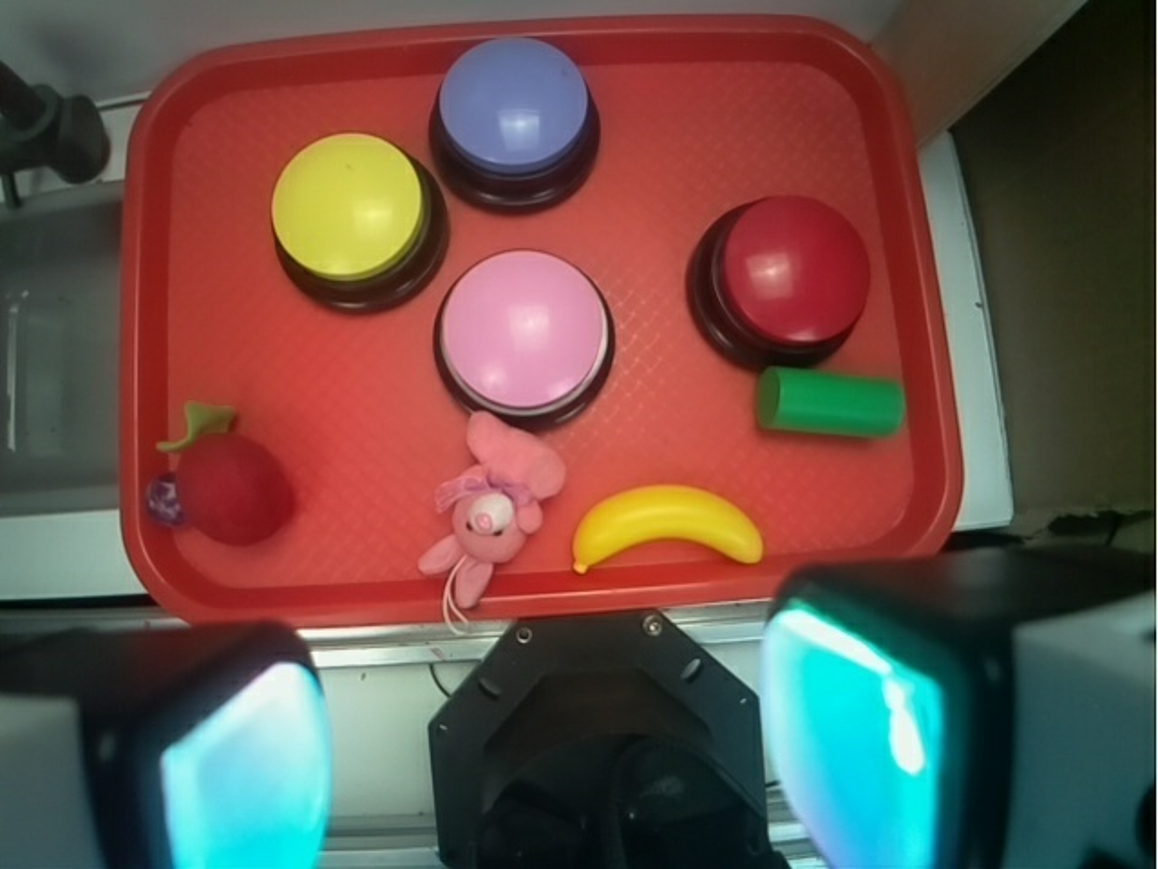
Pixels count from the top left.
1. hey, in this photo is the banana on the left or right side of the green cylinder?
Left.
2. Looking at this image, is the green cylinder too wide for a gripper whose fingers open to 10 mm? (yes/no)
Yes.
